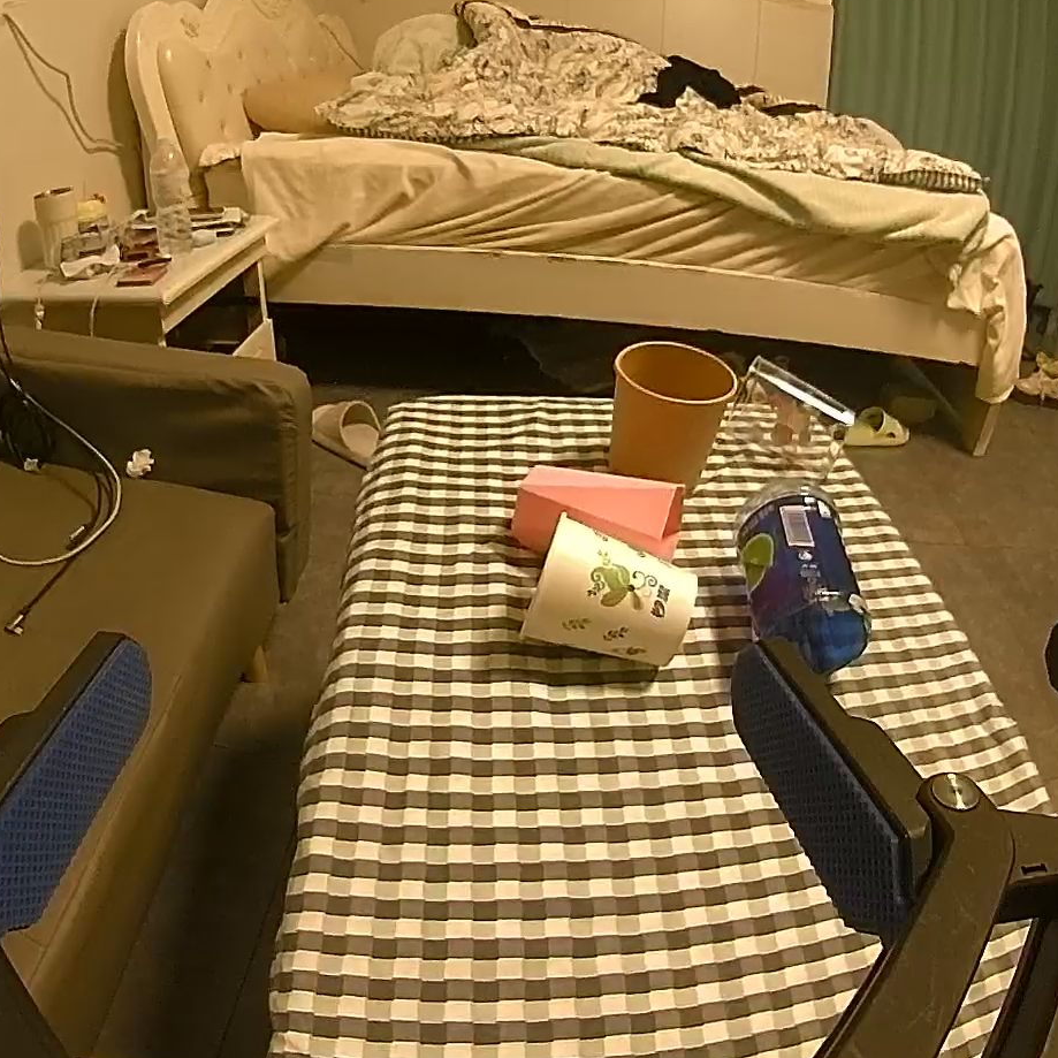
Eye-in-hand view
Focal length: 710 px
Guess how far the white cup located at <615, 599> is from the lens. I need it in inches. 13.4
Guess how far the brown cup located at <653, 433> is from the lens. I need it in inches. 18.4
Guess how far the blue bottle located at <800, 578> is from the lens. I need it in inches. 13.1
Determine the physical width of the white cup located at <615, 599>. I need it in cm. 5.7
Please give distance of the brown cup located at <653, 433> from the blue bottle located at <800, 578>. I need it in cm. 16.2
